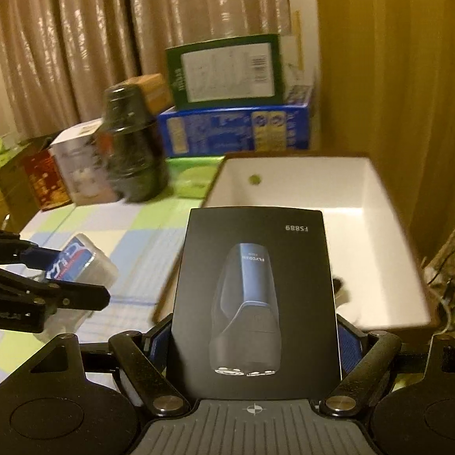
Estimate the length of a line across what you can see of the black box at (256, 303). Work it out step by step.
Physical size ~ 6.9 cm
Opposite edges: (175, 303), (334, 303)
Size in the image = 334 - 175 = 159 px
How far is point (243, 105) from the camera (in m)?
0.46
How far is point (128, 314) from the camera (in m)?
0.40
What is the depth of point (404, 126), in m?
0.64
